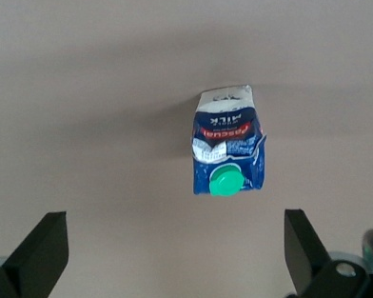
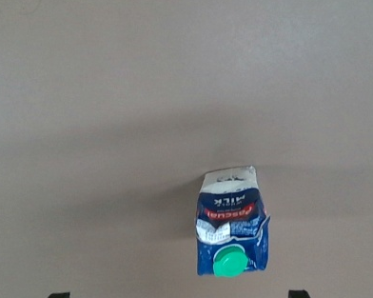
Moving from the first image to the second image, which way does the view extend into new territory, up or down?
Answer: up
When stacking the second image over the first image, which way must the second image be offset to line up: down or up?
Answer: up
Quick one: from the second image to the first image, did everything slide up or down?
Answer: up
